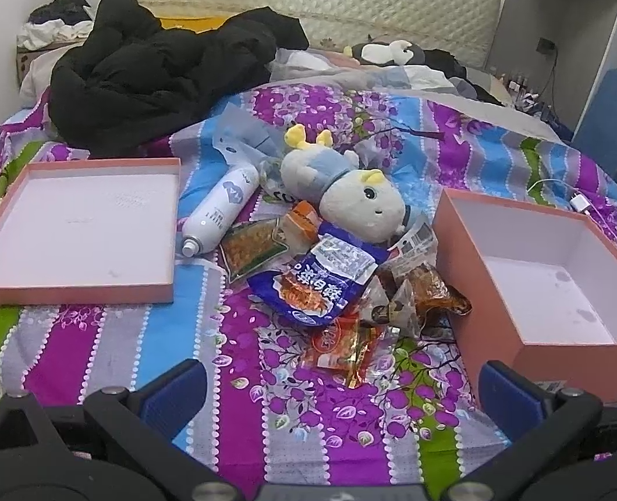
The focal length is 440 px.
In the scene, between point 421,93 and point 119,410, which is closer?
point 119,410

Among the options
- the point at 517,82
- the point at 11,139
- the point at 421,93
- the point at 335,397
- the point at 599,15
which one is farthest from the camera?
the point at 517,82

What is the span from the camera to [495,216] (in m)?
0.696

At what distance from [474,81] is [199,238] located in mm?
1649

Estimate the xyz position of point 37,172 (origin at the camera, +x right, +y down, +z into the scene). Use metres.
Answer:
(-0.532, -0.154, 0.722)

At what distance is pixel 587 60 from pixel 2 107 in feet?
9.329

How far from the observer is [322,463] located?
392 millimetres

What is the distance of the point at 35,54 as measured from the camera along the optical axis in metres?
1.518

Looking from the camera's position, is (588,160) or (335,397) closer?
(335,397)

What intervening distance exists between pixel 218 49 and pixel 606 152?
1.800m

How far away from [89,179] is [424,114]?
74.1 centimetres

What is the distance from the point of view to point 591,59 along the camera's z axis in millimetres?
1746

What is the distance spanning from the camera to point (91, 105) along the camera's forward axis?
79.8cm

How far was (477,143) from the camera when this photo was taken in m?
0.978

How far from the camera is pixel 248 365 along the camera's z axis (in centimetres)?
47.8

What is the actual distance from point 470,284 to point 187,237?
1.285ft

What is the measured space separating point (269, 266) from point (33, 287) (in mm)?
325

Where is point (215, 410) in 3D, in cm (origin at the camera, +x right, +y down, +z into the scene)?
(-9.7, 16.3, 42.0)

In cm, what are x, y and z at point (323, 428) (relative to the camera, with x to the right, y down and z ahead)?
(1.4, 18.4, 42.4)

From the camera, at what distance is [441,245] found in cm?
64.8

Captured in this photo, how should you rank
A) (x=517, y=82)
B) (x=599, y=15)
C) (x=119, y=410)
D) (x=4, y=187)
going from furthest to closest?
(x=517, y=82) → (x=599, y=15) → (x=4, y=187) → (x=119, y=410)

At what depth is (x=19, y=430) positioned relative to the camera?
7.7 cm

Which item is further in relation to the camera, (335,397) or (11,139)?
(11,139)
